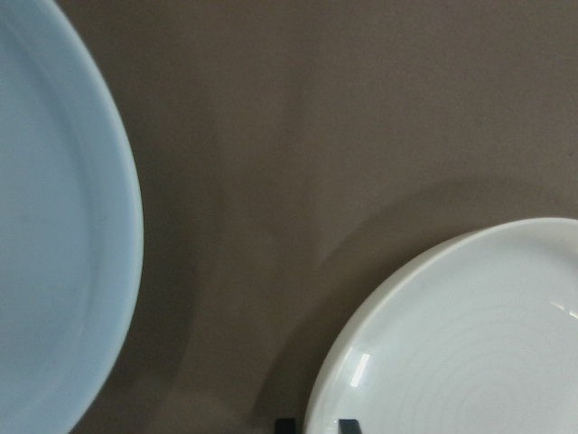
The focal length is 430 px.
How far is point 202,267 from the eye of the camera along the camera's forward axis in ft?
0.47

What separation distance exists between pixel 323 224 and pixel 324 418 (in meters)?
0.07

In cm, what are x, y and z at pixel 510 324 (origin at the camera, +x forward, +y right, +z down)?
(17.1, 8.9, 4.0)

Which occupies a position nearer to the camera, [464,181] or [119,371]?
[119,371]

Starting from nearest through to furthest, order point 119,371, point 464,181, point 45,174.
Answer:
point 45,174, point 119,371, point 464,181

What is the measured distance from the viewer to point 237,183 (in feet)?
0.47

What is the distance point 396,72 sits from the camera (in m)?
0.15

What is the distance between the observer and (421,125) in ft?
0.51

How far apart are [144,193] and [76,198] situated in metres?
0.02

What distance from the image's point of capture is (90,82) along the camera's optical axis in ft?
0.37

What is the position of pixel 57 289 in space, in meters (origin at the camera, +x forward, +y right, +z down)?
(0.128, -0.070, 0.019)

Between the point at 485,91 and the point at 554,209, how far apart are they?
61 millimetres

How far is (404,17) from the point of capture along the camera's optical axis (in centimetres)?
14.8

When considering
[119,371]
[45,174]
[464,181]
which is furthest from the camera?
[464,181]

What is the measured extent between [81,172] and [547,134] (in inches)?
6.84

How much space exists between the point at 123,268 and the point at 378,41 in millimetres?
112

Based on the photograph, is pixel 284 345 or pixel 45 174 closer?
pixel 45 174

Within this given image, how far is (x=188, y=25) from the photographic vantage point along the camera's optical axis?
0.426 ft

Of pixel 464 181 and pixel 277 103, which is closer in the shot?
pixel 277 103

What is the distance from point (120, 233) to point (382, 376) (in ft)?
0.35

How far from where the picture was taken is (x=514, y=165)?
17.1cm

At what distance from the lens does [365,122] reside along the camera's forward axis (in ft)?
0.49

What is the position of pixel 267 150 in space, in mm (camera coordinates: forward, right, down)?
(143, -7, -25)
